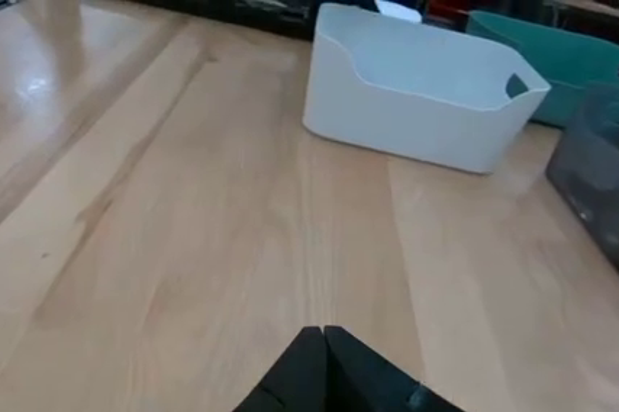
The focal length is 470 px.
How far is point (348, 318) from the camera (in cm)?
26.4
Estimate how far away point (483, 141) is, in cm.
39.9
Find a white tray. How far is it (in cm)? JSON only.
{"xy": [435, 66], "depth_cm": 46.9}
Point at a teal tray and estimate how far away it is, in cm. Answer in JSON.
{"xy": [573, 58], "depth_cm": 61.3}
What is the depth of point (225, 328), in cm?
24.0
